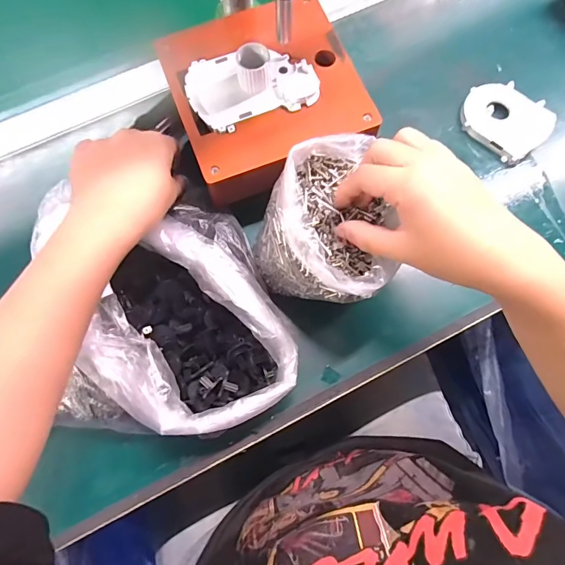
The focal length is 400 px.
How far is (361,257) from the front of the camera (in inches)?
11.09

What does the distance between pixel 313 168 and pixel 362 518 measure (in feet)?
0.78

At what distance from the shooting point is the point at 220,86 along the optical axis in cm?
32.7

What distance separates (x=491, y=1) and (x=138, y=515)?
76.1cm

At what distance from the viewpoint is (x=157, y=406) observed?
283mm

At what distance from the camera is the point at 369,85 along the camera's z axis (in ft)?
1.40

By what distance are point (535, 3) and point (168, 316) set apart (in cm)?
51.1

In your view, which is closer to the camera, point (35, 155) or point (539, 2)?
point (35, 155)

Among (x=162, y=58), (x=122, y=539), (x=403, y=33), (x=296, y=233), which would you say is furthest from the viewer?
(x=122, y=539)

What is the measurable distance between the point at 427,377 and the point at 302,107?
40.2 cm

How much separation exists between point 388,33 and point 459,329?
322 millimetres

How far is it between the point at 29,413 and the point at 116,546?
1.294 feet

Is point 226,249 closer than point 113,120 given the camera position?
Yes

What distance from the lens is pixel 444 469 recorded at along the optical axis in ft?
0.95

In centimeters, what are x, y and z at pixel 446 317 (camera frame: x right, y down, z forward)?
(14.5, 3.1, 35.8)

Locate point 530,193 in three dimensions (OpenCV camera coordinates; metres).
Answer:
(0.235, -0.084, 0.383)

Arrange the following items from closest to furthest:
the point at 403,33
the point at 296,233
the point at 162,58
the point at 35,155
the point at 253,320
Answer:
the point at 296,233, the point at 253,320, the point at 162,58, the point at 35,155, the point at 403,33

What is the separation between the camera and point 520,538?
0.19 m

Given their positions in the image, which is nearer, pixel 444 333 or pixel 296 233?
pixel 296 233

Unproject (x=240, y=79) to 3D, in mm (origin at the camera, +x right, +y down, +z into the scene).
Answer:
(-34, -164, 326)

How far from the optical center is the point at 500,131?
1.282 ft

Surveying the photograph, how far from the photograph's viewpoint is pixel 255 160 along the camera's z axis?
12.61 inches

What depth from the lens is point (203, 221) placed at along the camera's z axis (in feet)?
1.09
